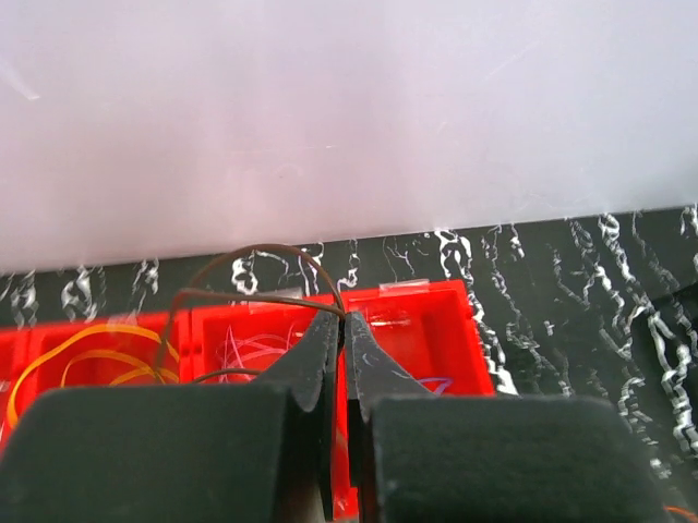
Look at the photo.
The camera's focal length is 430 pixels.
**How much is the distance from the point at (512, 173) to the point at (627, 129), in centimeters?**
10.0 cm

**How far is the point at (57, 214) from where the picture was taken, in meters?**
0.338 m

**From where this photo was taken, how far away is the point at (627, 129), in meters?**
0.367 m

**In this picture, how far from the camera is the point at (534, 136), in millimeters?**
354 mm

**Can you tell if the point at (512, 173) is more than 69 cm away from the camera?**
no

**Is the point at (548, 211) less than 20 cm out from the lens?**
no

